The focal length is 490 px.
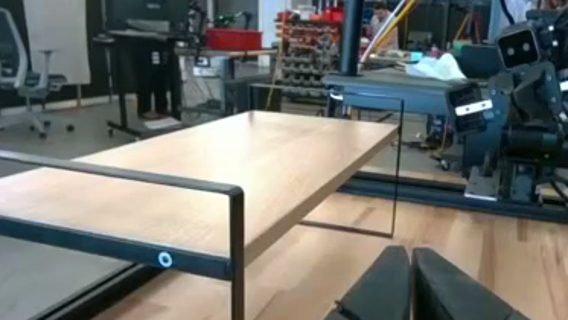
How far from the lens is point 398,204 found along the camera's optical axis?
0.782 metres

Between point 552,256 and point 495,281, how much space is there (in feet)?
0.384

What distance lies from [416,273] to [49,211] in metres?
0.280

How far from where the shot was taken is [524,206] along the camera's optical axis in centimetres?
71.9

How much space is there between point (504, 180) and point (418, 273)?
2.437ft

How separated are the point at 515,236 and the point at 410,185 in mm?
226

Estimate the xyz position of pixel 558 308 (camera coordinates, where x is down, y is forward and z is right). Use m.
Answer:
(0.154, 0.465, 0.282)

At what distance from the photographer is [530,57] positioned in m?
0.540

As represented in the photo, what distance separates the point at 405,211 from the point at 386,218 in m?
0.053

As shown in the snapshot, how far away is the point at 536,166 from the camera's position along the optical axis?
71.0 centimetres

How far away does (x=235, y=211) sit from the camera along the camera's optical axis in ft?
0.832

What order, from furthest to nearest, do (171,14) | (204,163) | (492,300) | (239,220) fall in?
(171,14) → (204,163) → (239,220) → (492,300)

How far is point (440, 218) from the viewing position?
0.714m

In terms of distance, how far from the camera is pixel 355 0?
1.041 metres

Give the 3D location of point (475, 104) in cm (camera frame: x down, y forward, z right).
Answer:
(-6.8, 57.2, 23.2)

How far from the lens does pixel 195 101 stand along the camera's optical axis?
428.0 centimetres

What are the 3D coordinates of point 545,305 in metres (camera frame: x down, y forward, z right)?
(0.152, 0.472, 0.272)

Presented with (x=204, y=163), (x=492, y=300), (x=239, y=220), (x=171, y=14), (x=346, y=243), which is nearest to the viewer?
(x=492, y=300)

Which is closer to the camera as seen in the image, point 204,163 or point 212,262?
point 212,262

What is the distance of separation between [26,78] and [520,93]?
443.6cm

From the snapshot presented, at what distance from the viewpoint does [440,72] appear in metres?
1.201
